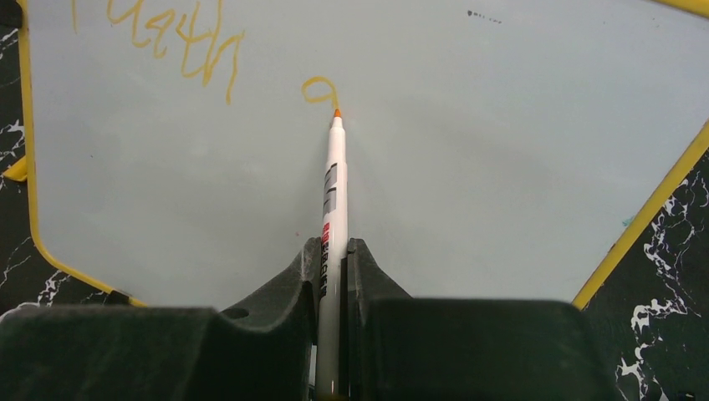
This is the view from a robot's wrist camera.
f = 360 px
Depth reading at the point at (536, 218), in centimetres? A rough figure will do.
17
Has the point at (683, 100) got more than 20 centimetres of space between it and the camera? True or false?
False
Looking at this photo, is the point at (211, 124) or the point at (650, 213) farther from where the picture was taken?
point at (211, 124)
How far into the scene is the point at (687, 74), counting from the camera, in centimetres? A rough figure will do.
14
